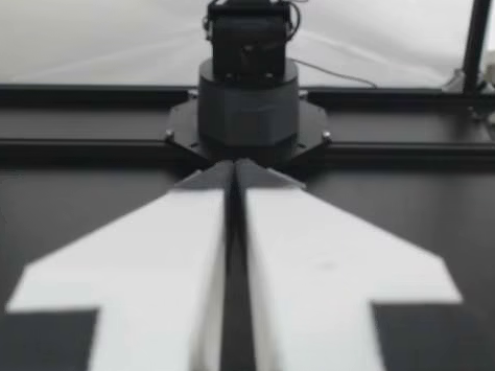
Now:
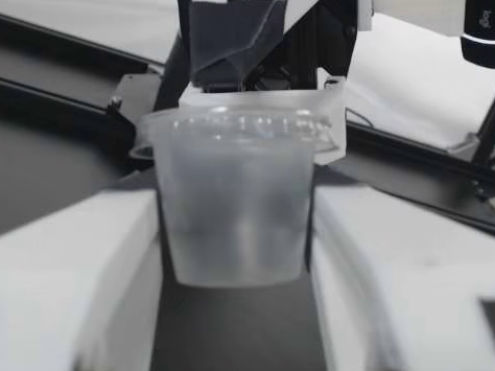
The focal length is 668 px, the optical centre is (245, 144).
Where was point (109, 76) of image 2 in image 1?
[161, 112]
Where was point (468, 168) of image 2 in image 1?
[461, 98]
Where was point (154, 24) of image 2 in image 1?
[185, 51]
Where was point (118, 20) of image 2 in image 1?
[157, 56]
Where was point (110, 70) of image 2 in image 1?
[160, 107]
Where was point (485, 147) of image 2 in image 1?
[470, 78]
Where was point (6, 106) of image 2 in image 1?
[96, 159]
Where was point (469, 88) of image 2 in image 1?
[451, 29]
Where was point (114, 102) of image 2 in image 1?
[169, 135]
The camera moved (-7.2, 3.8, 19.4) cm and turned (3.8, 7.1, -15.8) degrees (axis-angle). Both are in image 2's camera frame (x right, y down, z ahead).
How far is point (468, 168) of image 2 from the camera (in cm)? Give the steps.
Same point in image 1: (461, 98)
Lens distortion: small
With the camera's turn undone = (461, 98) rotated by (-3.8, -7.1, 15.8) degrees = (372, 190)
Shift in x = 372 − 468 = -96 px
Pixels from centre = 372 − 245 = 127 px
Depth = (focal length × move right − pixels from centre × move ahead) ÷ shift = (668 × (-7.2) − 127 × 19.4) ÷ (-96) = (-4809.6 − 2463.8) ÷ (-96) = -7273.4 ÷ (-96) = 75.8 cm
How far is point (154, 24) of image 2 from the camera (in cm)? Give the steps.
Same point in image 1: (185, 51)
Lens distortion: small
With the camera's turn undone = (185, 51) rotated by (-3.8, -7.1, 15.8) degrees = (124, 70)
Shift in y = 70 − 24 = 46 px
Pixels from centre = 70 − 144 = -74 px
Depth = (focal length × move down − pixels from centre × move ahead) ÷ shift = (668 × 3.8 − (-74) × 19.4) ÷ 46 = (2538.4 − (-1435.6)) ÷ 46 = 3974 ÷ 46 = 86.4 cm
